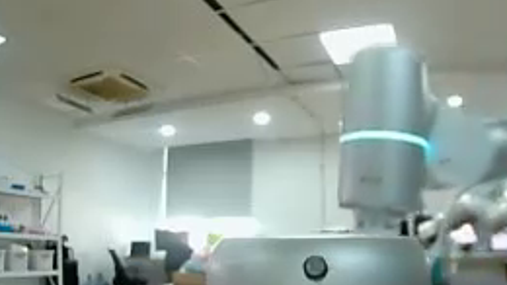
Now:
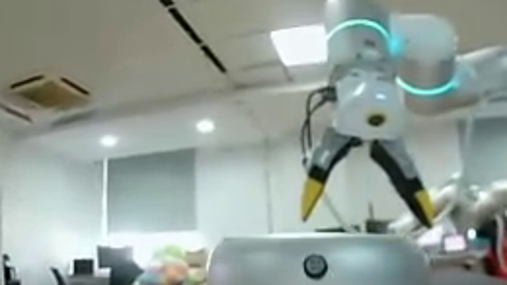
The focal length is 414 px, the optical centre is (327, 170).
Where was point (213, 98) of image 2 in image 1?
[268, 93]
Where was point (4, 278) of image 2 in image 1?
[62, 257]
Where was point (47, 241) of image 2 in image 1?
[107, 223]
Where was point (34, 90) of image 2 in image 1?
[93, 84]
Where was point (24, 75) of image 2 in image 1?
[83, 71]
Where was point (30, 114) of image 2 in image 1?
[90, 105]
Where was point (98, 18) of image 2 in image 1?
[152, 21]
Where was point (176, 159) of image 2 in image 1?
[233, 148]
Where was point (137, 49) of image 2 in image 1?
[192, 49]
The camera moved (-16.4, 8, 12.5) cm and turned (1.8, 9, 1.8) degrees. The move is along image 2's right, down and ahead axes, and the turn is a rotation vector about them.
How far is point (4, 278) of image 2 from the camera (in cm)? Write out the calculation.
Same point in image 1: (62, 257)
Lens distortion: too large to triangulate
Estimated depth ≈ 354.9 cm
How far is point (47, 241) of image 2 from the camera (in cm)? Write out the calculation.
Same point in image 1: (107, 223)
Lens distortion: too large to triangulate
Estimated depth ≈ 438.3 cm
